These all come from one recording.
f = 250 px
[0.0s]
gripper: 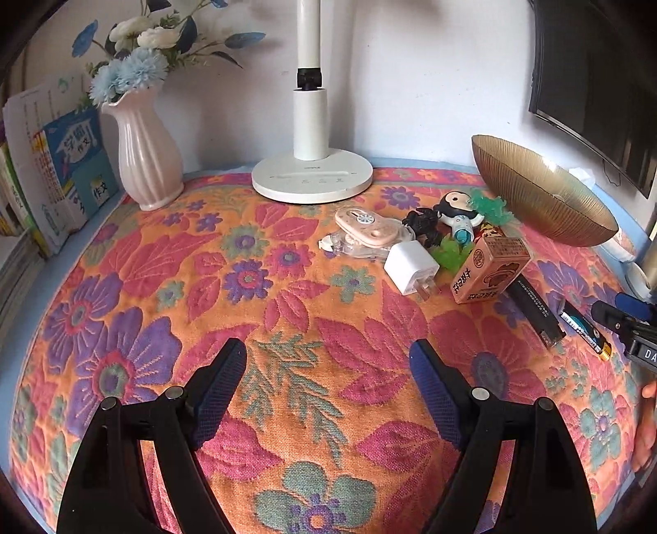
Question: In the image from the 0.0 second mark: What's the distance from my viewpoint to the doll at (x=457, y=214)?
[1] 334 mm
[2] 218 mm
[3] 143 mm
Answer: [2]

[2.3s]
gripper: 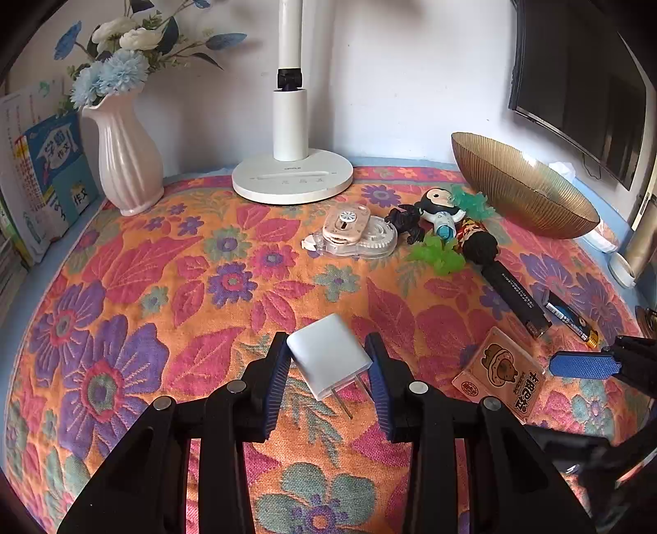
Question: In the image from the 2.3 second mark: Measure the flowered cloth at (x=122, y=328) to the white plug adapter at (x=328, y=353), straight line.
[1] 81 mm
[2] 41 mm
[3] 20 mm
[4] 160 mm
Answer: [4]

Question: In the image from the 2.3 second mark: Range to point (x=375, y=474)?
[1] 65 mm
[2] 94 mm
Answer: [2]

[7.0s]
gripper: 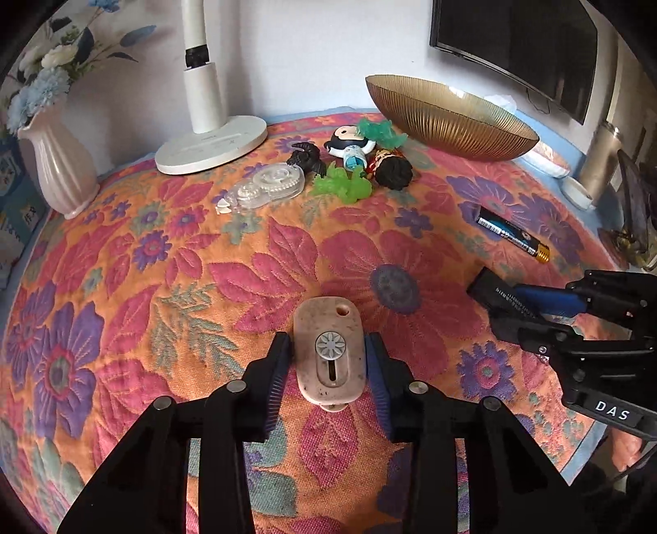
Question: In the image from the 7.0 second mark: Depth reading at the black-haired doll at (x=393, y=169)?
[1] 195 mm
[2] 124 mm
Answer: [1]

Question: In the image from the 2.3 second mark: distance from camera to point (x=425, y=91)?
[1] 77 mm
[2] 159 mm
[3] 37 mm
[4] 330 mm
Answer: [4]

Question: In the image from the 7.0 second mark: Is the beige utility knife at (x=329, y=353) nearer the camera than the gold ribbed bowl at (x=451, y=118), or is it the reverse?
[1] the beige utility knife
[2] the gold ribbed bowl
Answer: [1]

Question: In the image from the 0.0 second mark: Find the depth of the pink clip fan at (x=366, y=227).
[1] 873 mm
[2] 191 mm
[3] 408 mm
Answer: [2]

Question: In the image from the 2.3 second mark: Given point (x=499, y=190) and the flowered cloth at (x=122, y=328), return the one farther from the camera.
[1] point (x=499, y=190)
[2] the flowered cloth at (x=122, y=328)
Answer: [1]

